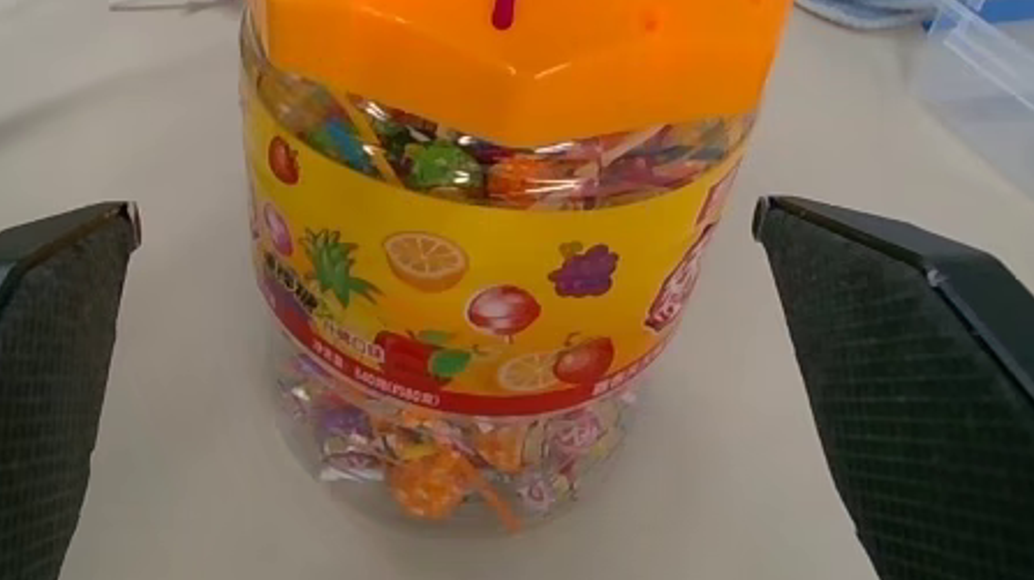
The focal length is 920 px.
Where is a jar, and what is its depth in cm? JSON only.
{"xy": [486, 209], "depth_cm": 19.7}
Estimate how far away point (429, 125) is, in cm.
18.8
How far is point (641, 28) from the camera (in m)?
0.177
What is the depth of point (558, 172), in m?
0.191
